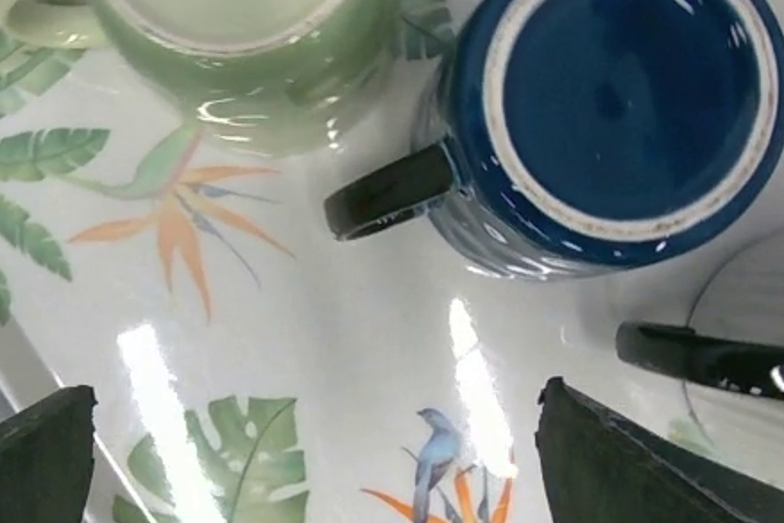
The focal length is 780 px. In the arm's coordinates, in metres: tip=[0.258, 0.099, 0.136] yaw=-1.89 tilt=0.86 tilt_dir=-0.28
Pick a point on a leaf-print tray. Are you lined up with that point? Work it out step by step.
Leaf-print tray: at (319, 371)
Spot straight below the gripper: (332, 354)
Offset right in the image ~ -0.004 m
Offset up in the image ~ -0.007 m
Image right, in the arm's axes = (cos(yaw), sin(yaw)) = (cos(-1.89), sin(-1.89)) = (-0.314, -0.949)
Image up, in the arm's axes = (-sin(yaw), cos(yaw)) = (0.949, -0.314)
Move = offset right * image right + offset up * image up = -0.004 * (-0.314, -0.949) + (-0.007) * (0.949, -0.314) = (-0.005, 0.006) m
New position = tip + move = (0.258, 0.099) + (-0.005, 0.006) = (0.253, 0.105) m
Distance to move = sqrt((-0.005)**2 + 0.006**2) = 0.008 m
Lined up (within 0.02 m)? 0.008 < 0.02, so yes
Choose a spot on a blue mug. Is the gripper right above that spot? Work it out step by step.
Blue mug: at (604, 120)
Spot straight below the gripper: (332, 354)
Offset right in the image ~ 0.067 m
Offset up in the image ~ 0.062 m
Image right, in the arm's axes = (cos(yaw), sin(yaw)) = (cos(-1.89), sin(-1.89)) = (-0.314, -0.949)
Image up, in the arm's axes = (-sin(yaw), cos(yaw)) = (0.949, -0.314)
Move = offset right * image right + offset up * image up = 0.067 * (-0.314, -0.949) + 0.062 * (0.949, -0.314) = (0.038, -0.083) m
New position = tip + move = (0.258, 0.099) + (0.038, -0.083) = (0.296, 0.016) m
Distance to move = sqrt(0.038**2 + (-0.083)**2) = 0.091 m
Lined up (within 0.02 m)? 0.091 >= 0.02, so no
